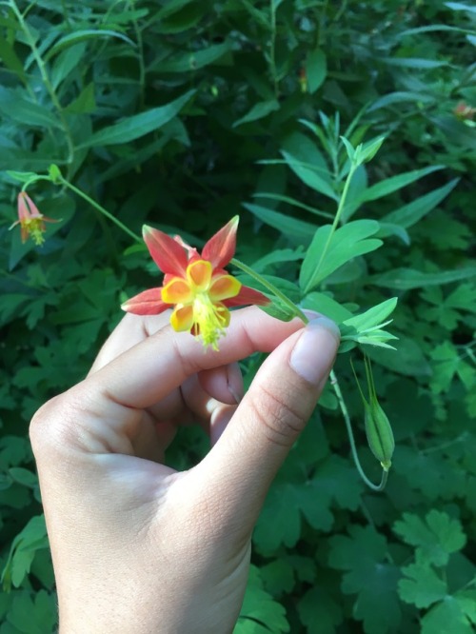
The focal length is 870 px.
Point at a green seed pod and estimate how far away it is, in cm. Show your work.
Location: (376, 423)
Edges: (365, 357), (387, 470)
Size in pixels = √((387 − 365)² + (470 − 357)²) = 115 px
Actual size ≈ 3.7 cm
Depth = focal length × actual size ÷ size in pixels = 870 × 3.7 ÷ 115 = 28.0 cm
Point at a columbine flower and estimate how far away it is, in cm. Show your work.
Location: (194, 285)
Edges: (143, 233), (265, 304)
Size in pixels = √((265 − 143)² + (304 − 233)²) = 141 px
Actual size ≈ 4.2 cm
Depth = focal length × actual size ÷ size in pixels = 870 × 4.2 ÷ 141 = 25.9 cm
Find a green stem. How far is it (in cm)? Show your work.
Location: (336, 216)
Edges: (305, 293), (355, 163)
Size in pixels = √((355 − 305)² + (293 − 163)²) = 139 px
Actual size ≈ 4.7 cm
Depth = focal length × actual size ÷ size in pixels = 870 × 4.7 ÷ 139 = 29.4 cm
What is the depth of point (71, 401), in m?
0.304
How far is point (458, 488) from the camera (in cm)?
42.1
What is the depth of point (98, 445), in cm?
29.5
